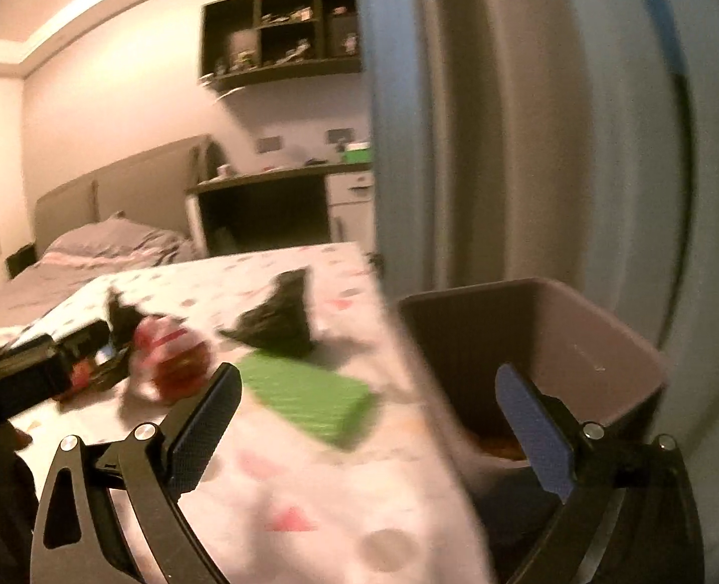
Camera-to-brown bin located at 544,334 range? 36.0cm.
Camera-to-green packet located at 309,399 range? 22.6cm.
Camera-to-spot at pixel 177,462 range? 6.1cm.
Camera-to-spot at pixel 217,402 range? 8.8cm.
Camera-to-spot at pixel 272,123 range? 170.8cm.
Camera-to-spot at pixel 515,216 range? 37.5cm.
